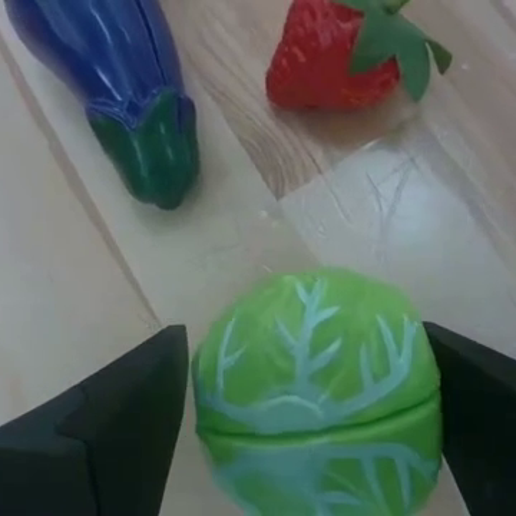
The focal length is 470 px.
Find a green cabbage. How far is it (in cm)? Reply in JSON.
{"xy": [316, 380], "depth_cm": 8.0}
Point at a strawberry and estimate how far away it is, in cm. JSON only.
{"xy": [341, 58], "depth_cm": 10.4}
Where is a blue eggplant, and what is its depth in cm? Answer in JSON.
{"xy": [119, 86], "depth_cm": 10.7}
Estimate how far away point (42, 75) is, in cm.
14.1
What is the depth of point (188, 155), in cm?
11.6
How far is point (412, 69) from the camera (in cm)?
10.6
